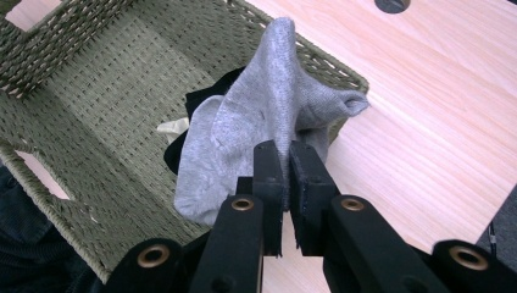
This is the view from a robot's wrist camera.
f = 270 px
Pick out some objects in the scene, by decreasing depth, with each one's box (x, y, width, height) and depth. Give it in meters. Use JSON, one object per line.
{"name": "green woven basket", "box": [0, 0, 367, 281], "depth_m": 0.381}
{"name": "black cloth", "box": [0, 166, 102, 127], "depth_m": 0.344}
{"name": "black cloth", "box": [163, 67, 82, 108], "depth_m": 0.342}

